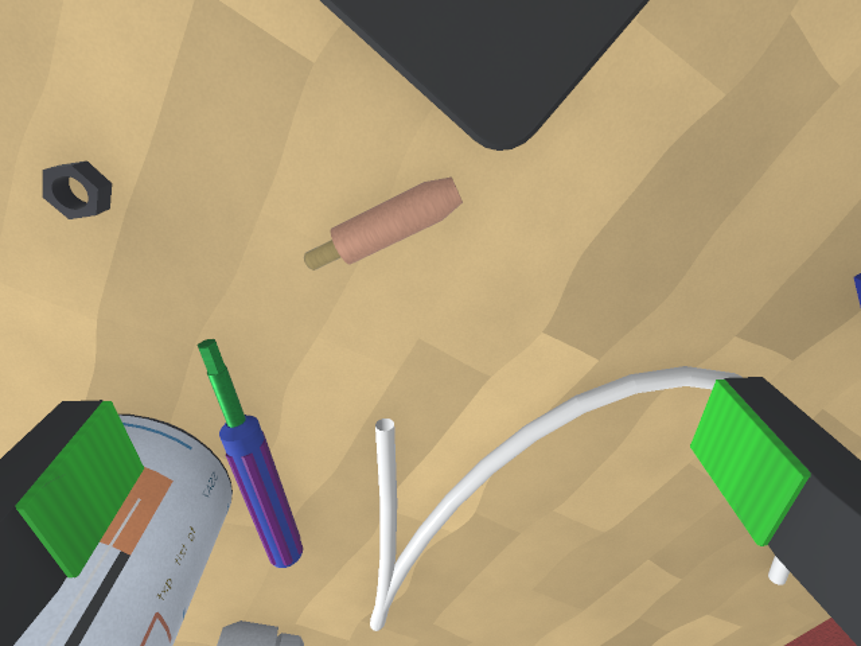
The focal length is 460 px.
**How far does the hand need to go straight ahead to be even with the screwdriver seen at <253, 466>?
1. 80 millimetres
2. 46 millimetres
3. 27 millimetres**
2

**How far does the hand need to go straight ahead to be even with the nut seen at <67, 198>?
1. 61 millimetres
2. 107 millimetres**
1

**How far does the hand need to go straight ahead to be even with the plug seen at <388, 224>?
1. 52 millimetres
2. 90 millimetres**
1

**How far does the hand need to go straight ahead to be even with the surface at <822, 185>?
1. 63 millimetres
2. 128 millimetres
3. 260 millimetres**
1

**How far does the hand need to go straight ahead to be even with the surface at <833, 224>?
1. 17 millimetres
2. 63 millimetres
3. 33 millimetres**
2

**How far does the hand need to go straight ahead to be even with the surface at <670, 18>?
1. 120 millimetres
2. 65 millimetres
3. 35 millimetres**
2

